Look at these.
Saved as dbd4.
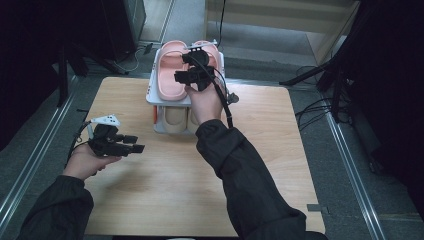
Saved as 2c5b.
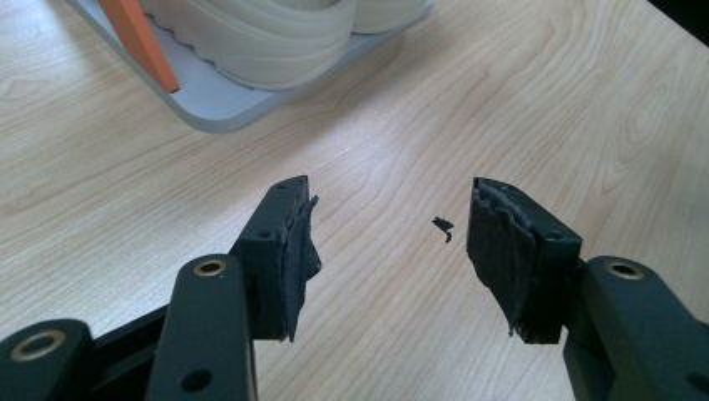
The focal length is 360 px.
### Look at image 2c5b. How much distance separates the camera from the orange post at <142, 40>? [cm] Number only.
17.5

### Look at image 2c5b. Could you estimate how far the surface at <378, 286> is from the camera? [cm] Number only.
19.1

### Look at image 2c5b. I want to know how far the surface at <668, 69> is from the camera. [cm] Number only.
39.4

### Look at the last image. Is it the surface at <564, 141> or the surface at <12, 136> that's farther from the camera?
surface at <564, 141>

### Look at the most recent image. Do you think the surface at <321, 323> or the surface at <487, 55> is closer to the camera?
surface at <321, 323>

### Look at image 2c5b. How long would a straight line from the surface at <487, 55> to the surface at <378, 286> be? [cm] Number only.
23.0

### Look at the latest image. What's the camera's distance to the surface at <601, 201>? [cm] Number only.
26.9

